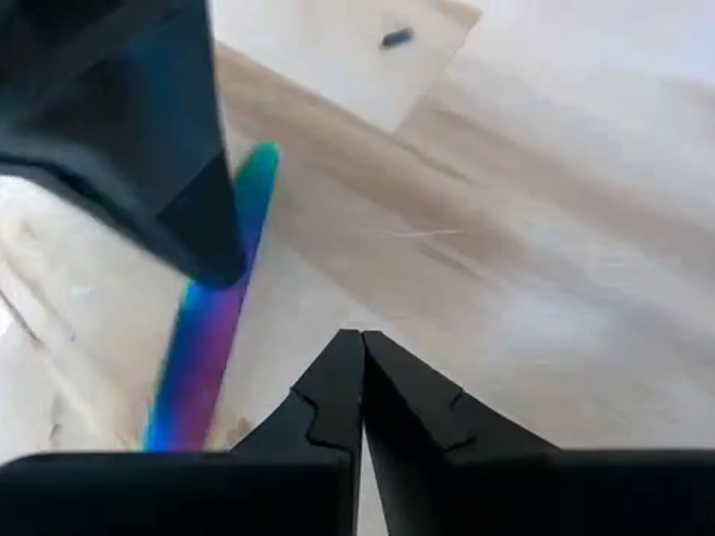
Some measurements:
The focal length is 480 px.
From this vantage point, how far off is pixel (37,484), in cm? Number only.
3
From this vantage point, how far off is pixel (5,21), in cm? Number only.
7
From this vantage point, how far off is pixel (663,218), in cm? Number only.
11
